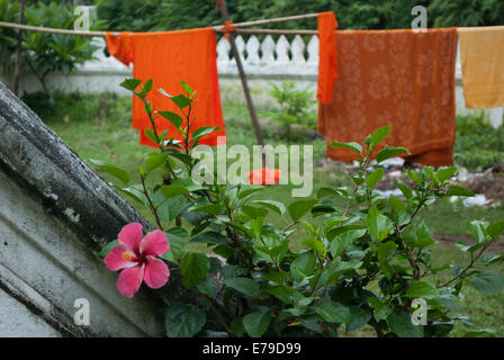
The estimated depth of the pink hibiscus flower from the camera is 5 feet.
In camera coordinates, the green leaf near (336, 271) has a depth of 5 feet.
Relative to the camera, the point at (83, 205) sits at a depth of 5 feet.
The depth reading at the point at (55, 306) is 5 feet.
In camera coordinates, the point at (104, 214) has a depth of 5 feet.
